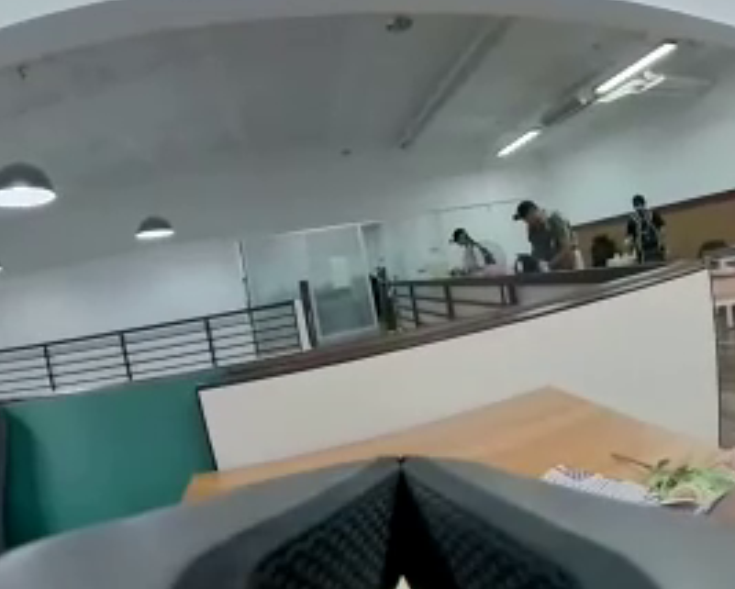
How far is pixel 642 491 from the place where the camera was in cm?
54.7

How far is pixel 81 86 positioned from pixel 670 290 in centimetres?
461.7

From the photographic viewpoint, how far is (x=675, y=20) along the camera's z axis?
4.674 ft

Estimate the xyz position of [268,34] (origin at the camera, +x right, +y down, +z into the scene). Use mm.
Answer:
(-908, -2237, 3203)

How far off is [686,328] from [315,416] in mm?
1335

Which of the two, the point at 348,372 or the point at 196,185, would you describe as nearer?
the point at 348,372

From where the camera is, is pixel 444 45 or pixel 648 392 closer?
pixel 648 392

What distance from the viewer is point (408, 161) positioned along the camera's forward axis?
16.241ft

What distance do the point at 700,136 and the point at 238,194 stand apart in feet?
18.806

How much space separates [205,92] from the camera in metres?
3.849

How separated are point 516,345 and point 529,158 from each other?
14.903 feet

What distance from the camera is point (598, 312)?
3.975 feet

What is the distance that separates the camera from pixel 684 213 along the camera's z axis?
13.458ft

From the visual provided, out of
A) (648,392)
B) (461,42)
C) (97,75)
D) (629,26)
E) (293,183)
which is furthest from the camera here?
(293,183)

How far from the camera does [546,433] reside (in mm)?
869

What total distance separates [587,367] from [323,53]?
3.718 m

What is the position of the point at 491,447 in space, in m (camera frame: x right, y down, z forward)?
(0.271, 0.347, 0.881)

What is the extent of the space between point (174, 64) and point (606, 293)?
3885mm

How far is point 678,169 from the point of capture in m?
4.043

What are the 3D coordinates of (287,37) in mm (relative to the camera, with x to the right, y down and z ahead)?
(-755, -2266, 3292)

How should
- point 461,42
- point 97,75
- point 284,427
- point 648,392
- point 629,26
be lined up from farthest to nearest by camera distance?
point 461,42 > point 97,75 > point 629,26 > point 648,392 > point 284,427

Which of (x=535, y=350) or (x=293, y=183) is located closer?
(x=535, y=350)

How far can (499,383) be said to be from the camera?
116.5cm
